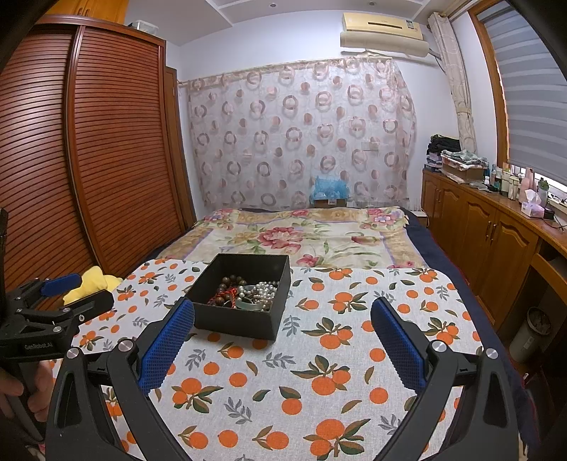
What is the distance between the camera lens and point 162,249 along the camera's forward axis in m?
1.075

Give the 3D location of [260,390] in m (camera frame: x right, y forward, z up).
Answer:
(-0.025, 0.201, -0.169)

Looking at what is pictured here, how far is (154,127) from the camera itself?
1038 mm

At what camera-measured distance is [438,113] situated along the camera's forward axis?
147.6cm

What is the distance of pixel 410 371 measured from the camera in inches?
2.41

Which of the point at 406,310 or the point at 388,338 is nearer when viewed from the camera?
the point at 388,338

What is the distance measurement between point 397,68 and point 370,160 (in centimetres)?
104.0

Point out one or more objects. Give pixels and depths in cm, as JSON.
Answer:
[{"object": "box", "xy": [244, 294], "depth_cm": 32.0}]

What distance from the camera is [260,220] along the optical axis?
147.3 centimetres

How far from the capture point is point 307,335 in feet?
0.885

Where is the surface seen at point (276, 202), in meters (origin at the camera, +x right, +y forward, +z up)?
(-0.067, 2.249, 0.384)

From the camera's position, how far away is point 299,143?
1.963m

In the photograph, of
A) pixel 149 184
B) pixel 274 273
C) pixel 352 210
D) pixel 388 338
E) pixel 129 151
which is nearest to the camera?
pixel 388 338

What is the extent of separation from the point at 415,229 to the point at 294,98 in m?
1.582

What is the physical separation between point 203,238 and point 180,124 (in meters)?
1.604

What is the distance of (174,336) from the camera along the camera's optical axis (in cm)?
8.5

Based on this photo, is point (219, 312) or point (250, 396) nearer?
point (250, 396)

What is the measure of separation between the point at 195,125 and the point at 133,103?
4.192ft
